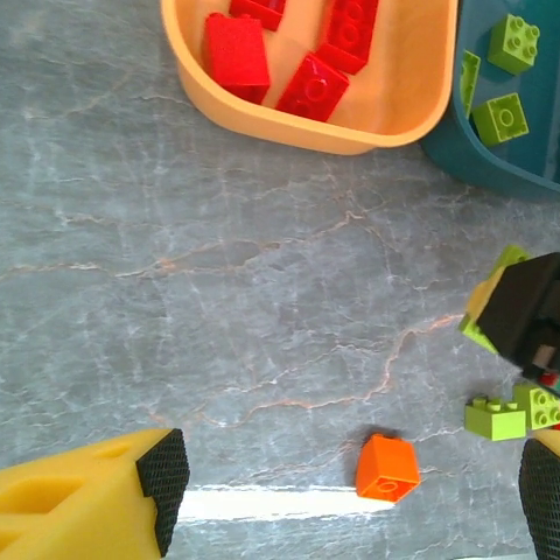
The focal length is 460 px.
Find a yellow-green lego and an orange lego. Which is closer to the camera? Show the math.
Yellow-green lego: pixel (497, 420), depth ≈ 32.7 cm
Orange lego: pixel (389, 475), depth ≈ 29.1 cm
Comparison: 29.1 < 32.7
Answer: orange lego
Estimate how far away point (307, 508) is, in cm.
30.0
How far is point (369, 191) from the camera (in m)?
0.33
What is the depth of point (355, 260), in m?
0.32
